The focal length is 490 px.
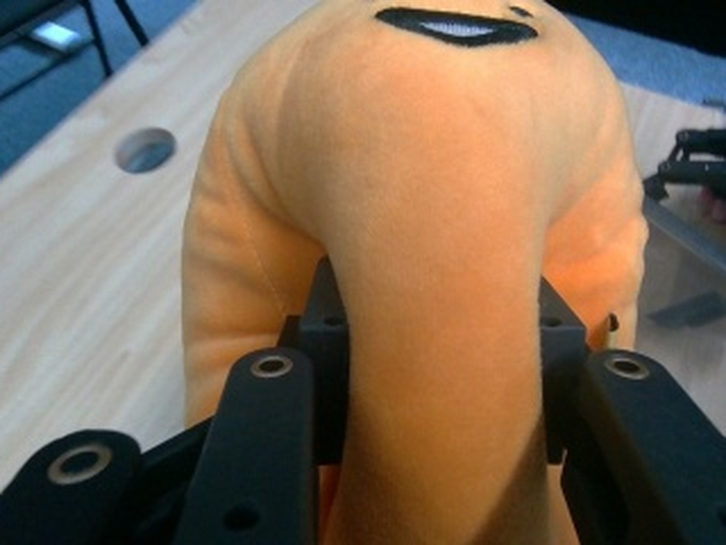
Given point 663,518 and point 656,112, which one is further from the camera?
point 656,112

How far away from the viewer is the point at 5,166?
123.1 centimetres

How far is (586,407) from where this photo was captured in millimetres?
71

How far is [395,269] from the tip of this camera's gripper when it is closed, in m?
0.036

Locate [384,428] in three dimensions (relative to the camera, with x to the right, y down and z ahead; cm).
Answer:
(0.4, 2.5, 8.0)

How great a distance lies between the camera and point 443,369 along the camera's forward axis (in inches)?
3.02

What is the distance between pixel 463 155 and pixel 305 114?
32 millimetres

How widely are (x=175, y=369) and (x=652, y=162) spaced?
36.7 centimetres

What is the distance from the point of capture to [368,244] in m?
0.082

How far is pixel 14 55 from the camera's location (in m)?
1.430

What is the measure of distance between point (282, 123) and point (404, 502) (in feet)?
0.240

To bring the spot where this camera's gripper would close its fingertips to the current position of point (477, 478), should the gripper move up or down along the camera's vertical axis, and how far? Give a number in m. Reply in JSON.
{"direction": "down", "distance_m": 0.024}

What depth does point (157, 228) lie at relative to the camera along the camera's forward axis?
1.199ft

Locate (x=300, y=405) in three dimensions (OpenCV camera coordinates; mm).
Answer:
(-8, 18, 67)

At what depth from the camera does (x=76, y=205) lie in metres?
0.380

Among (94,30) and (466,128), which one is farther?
(94,30)

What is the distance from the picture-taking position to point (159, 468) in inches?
2.67

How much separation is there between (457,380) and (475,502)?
19mm

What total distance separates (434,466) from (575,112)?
0.237 feet

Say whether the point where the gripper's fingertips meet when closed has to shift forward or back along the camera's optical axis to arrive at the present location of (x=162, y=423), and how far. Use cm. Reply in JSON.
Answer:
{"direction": "forward", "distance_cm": 18.3}

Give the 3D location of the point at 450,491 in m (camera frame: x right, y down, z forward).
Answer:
(0.014, 0.034, 0.077)

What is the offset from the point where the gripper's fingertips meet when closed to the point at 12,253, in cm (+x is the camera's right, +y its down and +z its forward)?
(-26.7, -2.2, 24.8)

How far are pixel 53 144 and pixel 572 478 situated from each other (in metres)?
0.465

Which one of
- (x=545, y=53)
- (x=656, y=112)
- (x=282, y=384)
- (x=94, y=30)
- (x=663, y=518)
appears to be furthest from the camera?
(x=94, y=30)

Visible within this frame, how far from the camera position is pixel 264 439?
0.061 metres

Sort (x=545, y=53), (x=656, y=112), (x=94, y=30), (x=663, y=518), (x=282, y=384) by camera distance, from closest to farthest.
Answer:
1. (x=663, y=518)
2. (x=282, y=384)
3. (x=545, y=53)
4. (x=656, y=112)
5. (x=94, y=30)

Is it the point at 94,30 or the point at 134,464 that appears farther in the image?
the point at 94,30
